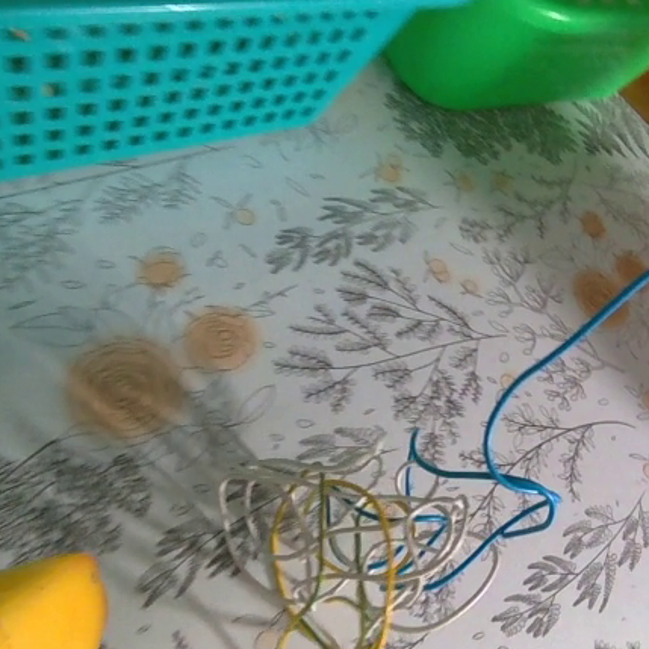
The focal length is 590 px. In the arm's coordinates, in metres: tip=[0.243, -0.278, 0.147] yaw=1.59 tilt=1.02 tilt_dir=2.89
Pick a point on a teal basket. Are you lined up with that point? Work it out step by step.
Teal basket: pixel (14, 90)
Going straight down, the gripper lands at: (243, 638)
Offset right in the image ~ -0.101 m
Offset up in the image ~ 0.151 m
Image right, in the arm's axes = (cos(yaw), sin(yaw)) = (cos(1.59), sin(1.59)) = (-0.019, 1.000)
Image up, in the arm's axes = (-sin(yaw), cos(yaw)) = (-1.000, -0.019)
Move = offset right * image right + offset up * image up = -0.101 * (-0.019, 1.000) + 0.151 * (-1.000, -0.019) = (-0.149, -0.104) m
Target = tip + move = (0.243, -0.278) + (-0.149, -0.104) = (0.094, -0.382) m
Distance to move = sqrt((-0.149)**2 + (-0.104)**2) = 0.182 m
Lined up (within 0.02 m)? 0.182 >= 0.02, so no
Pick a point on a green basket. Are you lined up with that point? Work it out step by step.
Green basket: pixel (486, 53)
Going straight down, the gripper lands at: (243, 638)
Offset right in the image ~ 0.081 m
Offset up in the image ~ 0.269 m
Image right, in the arm's axes = (cos(yaw), sin(yaw)) = (cos(1.59), sin(1.59)) = (-0.019, 1.000)
Image up, in the arm's axes = (-sin(yaw), cos(yaw)) = (-1.000, -0.019)
Move = offset right * image right + offset up * image up = 0.081 * (-0.019, 1.000) + 0.269 * (-1.000, -0.019) = (-0.271, 0.076) m
Target = tip + move = (0.243, -0.278) + (-0.271, 0.076) = (-0.028, -0.202) m
Distance to move = sqrt((-0.271)**2 + 0.076**2) = 0.281 m
Lined up (within 0.02 m)? 0.281 >= 0.02, so no
